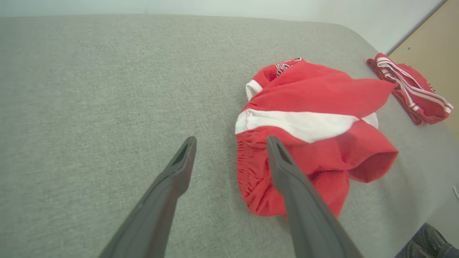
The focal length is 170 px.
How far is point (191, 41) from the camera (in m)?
0.264
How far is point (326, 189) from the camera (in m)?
0.161
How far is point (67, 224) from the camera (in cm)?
12.3
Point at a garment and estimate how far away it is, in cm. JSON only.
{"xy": [315, 132], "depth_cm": 15.2}
